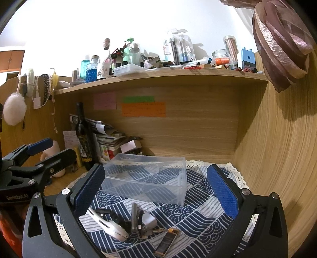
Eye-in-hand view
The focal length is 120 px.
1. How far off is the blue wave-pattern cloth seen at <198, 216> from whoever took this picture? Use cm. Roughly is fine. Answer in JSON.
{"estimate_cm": 24}
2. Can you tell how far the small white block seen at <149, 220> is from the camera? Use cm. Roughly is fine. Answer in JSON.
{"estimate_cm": 21}
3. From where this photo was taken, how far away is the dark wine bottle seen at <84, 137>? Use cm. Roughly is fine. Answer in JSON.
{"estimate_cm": 42}
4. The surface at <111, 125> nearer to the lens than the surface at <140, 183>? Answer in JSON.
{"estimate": false}
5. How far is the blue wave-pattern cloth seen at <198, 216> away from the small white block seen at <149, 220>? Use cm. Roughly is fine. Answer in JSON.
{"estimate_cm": 13}
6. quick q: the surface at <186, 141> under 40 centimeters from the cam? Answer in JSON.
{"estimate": false}
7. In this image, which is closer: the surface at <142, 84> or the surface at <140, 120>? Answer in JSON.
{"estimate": "surface at <142, 84>"}
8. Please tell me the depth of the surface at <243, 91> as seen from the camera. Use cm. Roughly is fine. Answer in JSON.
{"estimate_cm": 36}
